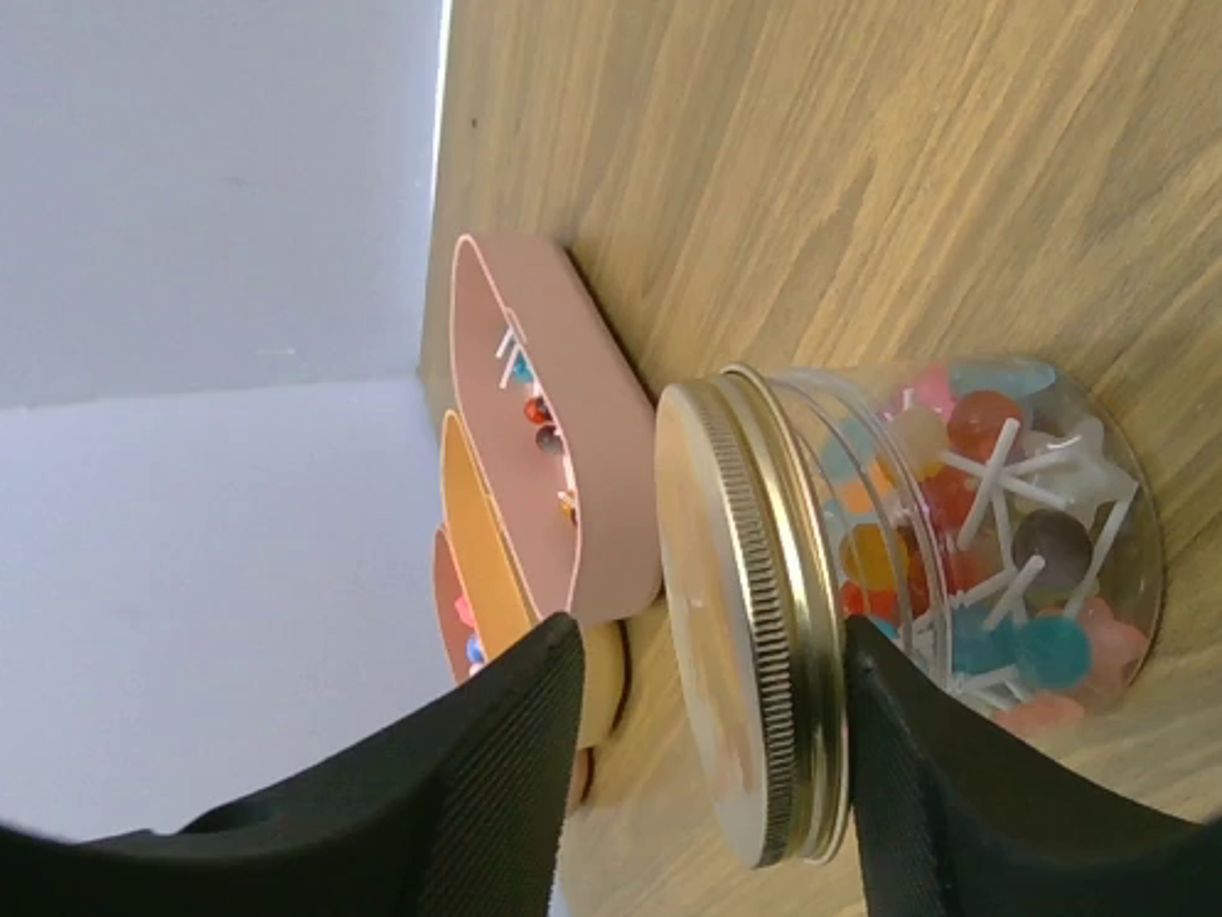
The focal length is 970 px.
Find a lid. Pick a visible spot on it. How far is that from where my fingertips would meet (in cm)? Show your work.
Where the fingertips would meet: pixel (705, 634), depth ~ 14.9 cm
Lid: pixel (748, 574), depth ~ 13.4 cm
Ahead = object depth - fingertip depth = 13.4 - 14.9 = -1.5 cm
Right of the fingertips ~ 0.7 cm
Down from the fingertips ~ -1.0 cm
Total distance = sqrt(ahead**2 + right**2 + down**2) = sqrt((-1.5)**2 + 0.7**2 + (-1.0)**2) = 1.9 cm
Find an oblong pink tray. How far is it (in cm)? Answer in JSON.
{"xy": [596, 569], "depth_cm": 35.1}
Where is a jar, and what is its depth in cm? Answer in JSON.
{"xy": [962, 502], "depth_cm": 15.9}
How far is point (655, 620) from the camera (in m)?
0.41
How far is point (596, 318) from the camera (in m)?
0.39
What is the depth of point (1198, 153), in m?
0.16
